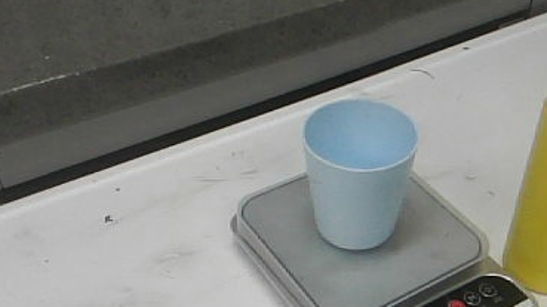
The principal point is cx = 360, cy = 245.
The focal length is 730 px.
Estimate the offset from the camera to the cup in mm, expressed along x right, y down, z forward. 1, -72, 501
